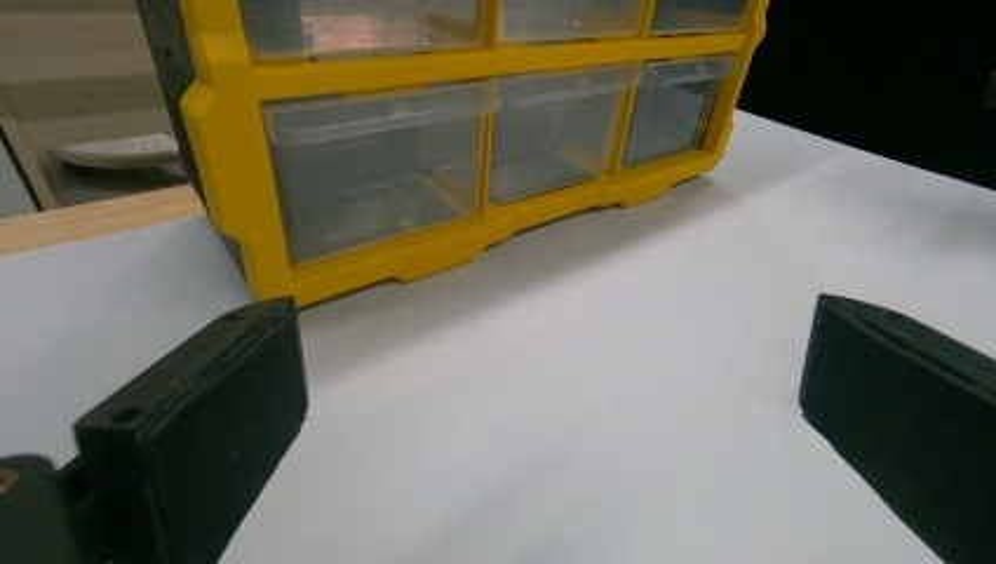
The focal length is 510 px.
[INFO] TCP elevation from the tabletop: 0.105 m
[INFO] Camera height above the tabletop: 0.176 m
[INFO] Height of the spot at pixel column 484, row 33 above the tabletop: 0.128 m
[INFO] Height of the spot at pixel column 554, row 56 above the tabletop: 0.115 m
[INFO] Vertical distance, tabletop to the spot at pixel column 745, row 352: 0.000 m
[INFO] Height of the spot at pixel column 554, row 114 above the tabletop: 0.078 m
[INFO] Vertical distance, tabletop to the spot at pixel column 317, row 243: 0.037 m
